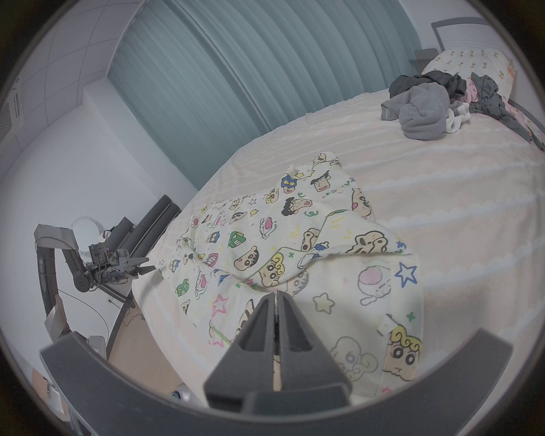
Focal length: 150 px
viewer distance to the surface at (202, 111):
135.2 centimetres
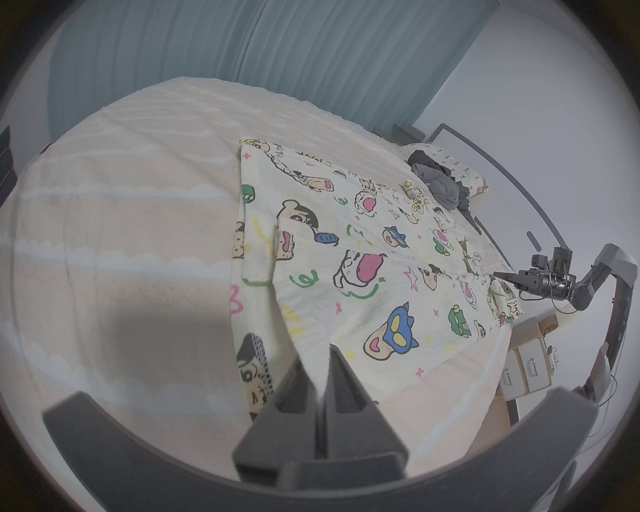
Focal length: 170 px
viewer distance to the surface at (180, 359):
6.5 centimetres
